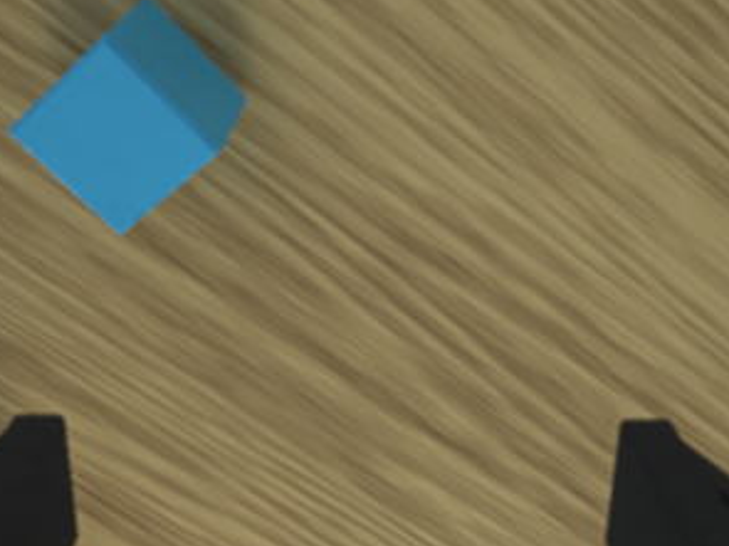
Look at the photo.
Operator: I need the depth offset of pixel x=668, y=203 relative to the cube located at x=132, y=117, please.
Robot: 1.6 inches
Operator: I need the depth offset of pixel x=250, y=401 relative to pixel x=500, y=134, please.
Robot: 2.0 inches
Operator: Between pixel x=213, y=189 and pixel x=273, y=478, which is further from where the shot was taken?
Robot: pixel x=273, y=478
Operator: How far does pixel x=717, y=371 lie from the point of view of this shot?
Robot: 10.1 inches
